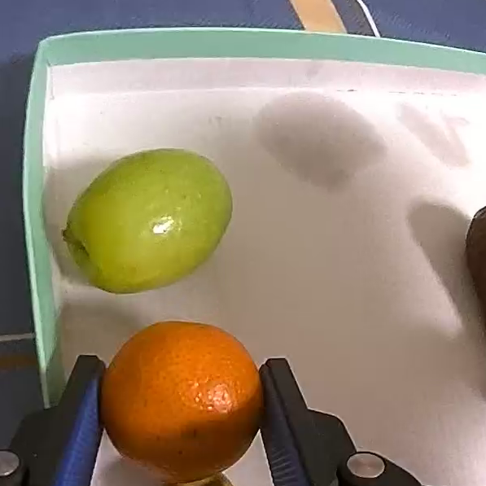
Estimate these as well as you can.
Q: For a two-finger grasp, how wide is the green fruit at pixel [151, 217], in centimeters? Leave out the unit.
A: 5.0
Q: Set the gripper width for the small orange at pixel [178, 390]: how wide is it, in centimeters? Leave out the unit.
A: 3.5
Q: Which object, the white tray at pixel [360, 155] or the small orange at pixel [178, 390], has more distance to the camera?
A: white tray
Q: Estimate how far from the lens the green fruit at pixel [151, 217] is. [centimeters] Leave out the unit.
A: 13.1
